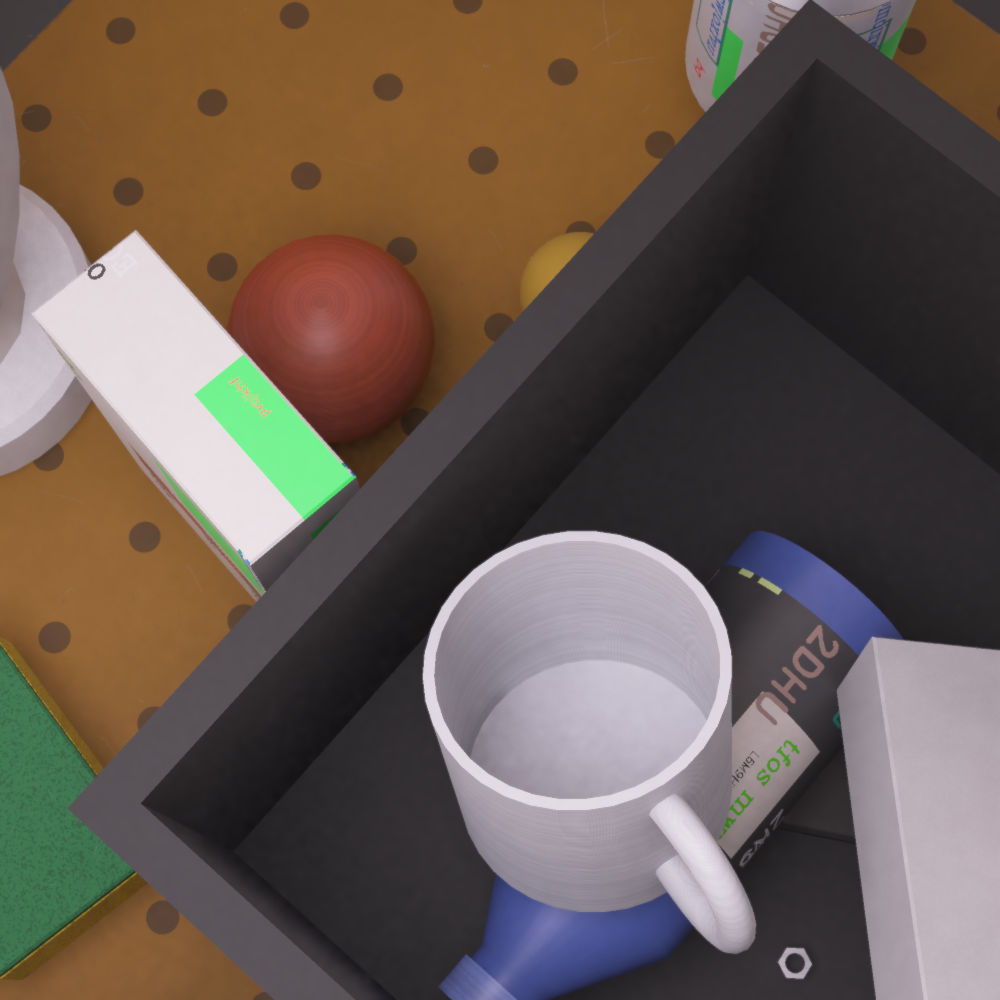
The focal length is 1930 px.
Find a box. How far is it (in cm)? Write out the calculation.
Pixel: (197, 413)
Edge pixels: (78, 275), (309, 543)
Size in pixels = √((309 - 78)² + (543 - 275)²) = 354 px
Actual size ≈ 9.8 cm
Depth = focal length × actual size / size in pixels = 1930 × 9.8 / 354 = 53.4 cm
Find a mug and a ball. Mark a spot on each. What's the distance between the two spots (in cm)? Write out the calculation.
Mug: at (592, 717), depth ≈ 58.6 cm
Ball: at (337, 332), depth ≈ 62.7 cm
Difference in the image plane ≈ 14.5 cm
Depth difference = 62.7 - 58.6 = 4.1 cm
Distance = √(difference in the image plane² + depth difference²) = √(14.5² + 4.1²) = 15.1 cm
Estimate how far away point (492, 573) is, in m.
0.532
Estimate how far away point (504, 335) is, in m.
0.520
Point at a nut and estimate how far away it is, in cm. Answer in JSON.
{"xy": [803, 957], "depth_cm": 63.6}
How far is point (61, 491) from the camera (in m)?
0.686
